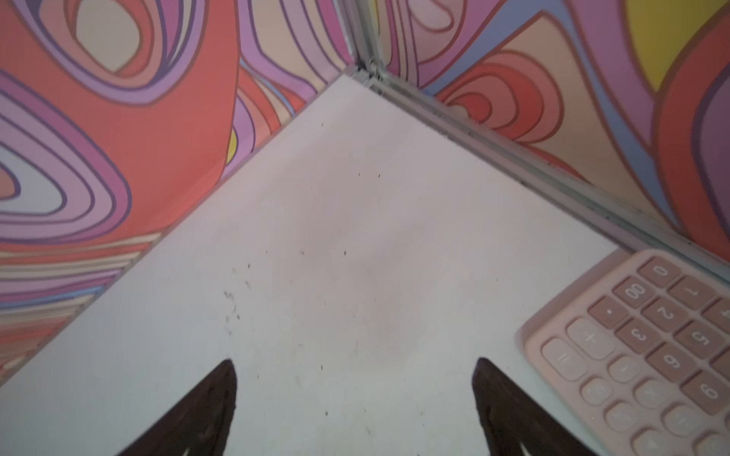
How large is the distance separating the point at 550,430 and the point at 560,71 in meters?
0.26

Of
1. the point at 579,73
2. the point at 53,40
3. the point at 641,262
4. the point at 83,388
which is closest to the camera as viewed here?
the point at 641,262

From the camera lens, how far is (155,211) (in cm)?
38.8

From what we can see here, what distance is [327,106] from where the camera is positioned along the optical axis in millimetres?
373

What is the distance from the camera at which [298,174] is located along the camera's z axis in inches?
13.40

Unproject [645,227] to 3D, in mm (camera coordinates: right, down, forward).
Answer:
(254, 0, 220)

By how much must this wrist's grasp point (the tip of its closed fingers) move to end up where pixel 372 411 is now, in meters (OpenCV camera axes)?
(0.019, 0.090, 0.114)

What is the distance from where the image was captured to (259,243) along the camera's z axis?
1.039 ft

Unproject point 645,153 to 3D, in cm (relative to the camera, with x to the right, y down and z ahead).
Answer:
(23.2, -5.5, 20.0)

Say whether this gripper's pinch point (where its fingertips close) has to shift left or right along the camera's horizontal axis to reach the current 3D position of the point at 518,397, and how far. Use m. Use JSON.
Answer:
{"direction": "right", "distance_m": 0.048}

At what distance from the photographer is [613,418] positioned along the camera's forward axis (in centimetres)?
15.2

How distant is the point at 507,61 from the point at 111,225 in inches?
20.70

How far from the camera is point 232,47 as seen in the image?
1.058ft

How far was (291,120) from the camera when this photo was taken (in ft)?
1.30

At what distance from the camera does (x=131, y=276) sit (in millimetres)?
369

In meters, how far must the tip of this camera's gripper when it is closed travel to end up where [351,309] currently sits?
0.15

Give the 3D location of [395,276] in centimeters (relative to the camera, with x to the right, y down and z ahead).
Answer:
(4.4, 4.4, 24.5)

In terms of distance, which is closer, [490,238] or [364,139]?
[490,238]

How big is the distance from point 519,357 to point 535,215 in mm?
113

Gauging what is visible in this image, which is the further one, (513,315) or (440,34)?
(440,34)

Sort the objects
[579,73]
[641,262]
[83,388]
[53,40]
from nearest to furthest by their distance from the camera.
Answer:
[641,262], [579,73], [53,40], [83,388]

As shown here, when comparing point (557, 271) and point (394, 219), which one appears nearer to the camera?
point (557, 271)

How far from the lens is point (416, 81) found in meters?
0.38

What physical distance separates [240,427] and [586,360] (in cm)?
28.2

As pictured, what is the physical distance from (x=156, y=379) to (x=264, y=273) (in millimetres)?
162

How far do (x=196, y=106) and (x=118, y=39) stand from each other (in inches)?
3.48

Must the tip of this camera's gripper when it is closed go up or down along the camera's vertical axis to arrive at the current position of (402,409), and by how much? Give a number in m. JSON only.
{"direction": "down", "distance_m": 0.084}
